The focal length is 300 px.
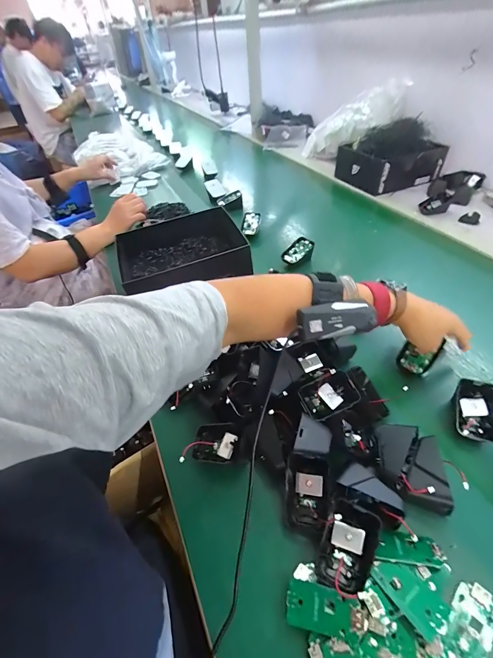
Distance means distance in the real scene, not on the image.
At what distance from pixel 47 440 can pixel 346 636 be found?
0.28m

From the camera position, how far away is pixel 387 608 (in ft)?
0.83

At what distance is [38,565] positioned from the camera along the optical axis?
0.14m

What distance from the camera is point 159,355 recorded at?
22.3 cm

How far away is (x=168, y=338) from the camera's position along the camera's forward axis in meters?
0.23

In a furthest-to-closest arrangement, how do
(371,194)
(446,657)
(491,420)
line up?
(371,194) → (491,420) → (446,657)

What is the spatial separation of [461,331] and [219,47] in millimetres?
1855

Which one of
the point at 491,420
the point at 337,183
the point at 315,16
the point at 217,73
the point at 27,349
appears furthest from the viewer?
the point at 217,73

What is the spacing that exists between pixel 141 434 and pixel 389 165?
2.869 feet

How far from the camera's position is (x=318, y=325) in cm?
28.4

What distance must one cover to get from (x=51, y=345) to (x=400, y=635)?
1.114ft

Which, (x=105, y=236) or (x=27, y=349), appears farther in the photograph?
(x=105, y=236)

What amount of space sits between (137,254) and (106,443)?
533 millimetres

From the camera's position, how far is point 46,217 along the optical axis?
87.0 cm

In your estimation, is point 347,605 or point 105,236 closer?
point 347,605

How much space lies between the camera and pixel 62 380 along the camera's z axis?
0.17 meters

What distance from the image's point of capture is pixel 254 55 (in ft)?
3.85

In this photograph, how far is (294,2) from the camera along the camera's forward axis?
1153mm

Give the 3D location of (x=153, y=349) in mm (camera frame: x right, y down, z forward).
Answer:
(-67, 15, 220)

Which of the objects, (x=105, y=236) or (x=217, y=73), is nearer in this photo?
(x=105, y=236)

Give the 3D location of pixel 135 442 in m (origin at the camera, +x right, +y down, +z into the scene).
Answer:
(-0.197, 0.200, 0.537)

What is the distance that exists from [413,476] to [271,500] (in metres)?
0.15

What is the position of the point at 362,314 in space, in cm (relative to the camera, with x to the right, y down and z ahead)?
(10.8, -1.3, 28.3)
